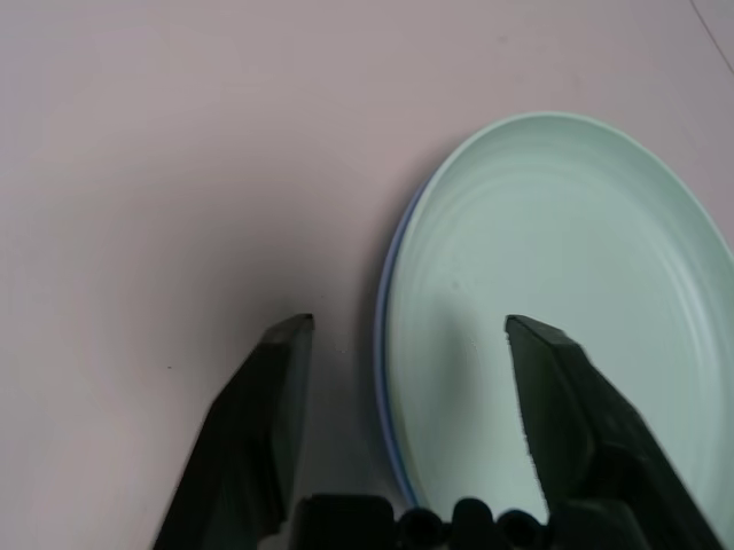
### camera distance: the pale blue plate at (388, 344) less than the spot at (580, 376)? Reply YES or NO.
NO

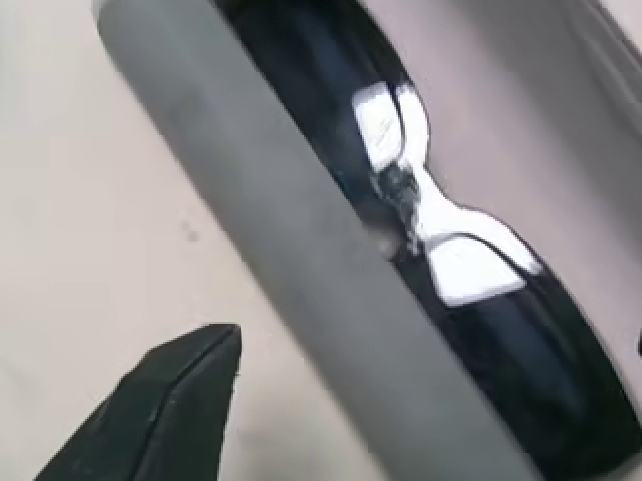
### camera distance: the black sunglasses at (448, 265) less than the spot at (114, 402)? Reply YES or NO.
NO

